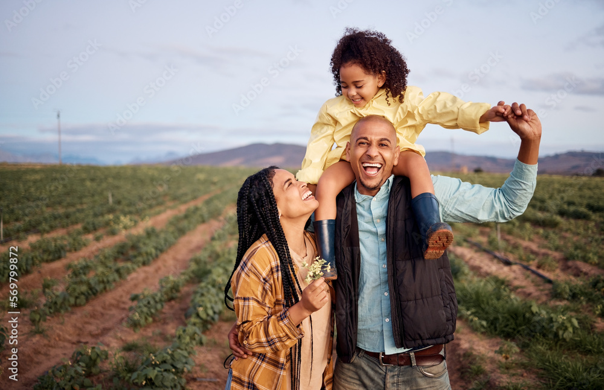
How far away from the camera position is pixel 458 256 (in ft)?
29.0

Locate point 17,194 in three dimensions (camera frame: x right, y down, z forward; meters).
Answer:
(-15.28, -0.05, 20.34)

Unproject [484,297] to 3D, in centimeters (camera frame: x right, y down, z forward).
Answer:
(281, 159, 584)

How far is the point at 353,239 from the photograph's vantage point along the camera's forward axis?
2244 mm

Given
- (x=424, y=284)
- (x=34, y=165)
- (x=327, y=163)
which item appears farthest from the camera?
(x=34, y=165)

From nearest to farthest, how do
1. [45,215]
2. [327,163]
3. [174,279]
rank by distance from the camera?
[327,163], [174,279], [45,215]

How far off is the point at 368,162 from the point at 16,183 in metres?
31.1

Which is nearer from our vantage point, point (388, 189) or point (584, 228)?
point (388, 189)

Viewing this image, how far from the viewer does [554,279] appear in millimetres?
7293

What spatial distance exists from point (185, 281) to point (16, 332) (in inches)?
115

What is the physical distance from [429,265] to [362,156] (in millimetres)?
724

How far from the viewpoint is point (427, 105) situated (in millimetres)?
2443

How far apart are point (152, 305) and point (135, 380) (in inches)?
98.3

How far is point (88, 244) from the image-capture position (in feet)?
33.9

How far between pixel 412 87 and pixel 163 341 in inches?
197

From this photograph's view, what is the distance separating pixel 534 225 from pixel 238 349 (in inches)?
524

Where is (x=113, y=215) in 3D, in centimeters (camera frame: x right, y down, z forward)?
(-717, 77, 1442)

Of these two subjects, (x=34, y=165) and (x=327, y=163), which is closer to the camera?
(x=327, y=163)

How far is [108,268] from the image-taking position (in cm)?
794

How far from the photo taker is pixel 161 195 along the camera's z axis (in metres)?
21.6

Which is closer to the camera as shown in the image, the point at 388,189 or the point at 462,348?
the point at 388,189

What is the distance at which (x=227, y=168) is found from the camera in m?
78.2

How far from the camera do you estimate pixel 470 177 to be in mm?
36000
